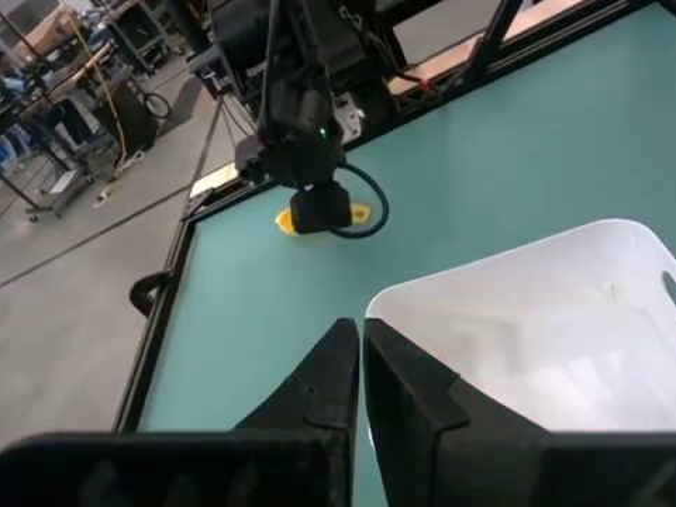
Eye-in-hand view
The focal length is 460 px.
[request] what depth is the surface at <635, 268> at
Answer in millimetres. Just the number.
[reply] 311
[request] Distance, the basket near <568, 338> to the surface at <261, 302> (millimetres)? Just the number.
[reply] 336
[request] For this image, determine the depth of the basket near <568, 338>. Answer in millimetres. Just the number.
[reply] 341
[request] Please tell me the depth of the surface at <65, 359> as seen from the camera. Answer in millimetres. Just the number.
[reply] 2453
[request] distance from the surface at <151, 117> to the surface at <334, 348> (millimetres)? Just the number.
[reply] 4988
